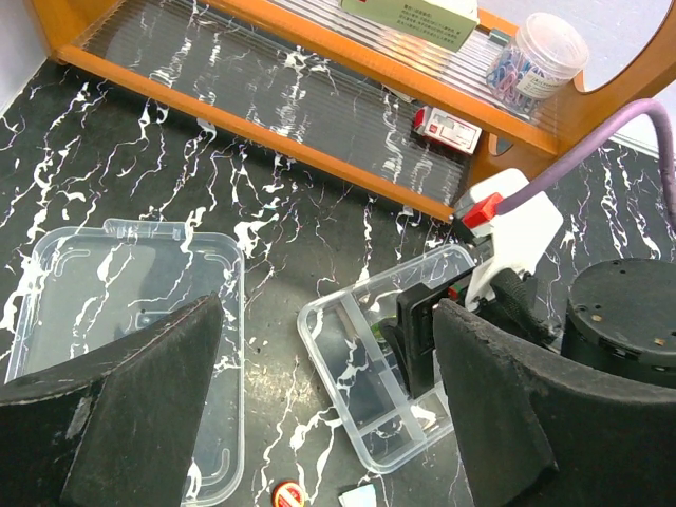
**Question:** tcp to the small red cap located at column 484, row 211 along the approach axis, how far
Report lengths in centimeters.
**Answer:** 8.2

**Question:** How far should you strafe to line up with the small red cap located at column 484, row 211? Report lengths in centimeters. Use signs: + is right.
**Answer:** 8.5

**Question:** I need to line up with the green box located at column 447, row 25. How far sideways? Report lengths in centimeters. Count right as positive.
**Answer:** 9.6

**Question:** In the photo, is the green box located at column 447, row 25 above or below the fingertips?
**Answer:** above

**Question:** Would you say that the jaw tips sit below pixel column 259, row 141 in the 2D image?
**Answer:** yes

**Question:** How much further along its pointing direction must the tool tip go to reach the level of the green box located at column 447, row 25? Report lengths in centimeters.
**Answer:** 28.4

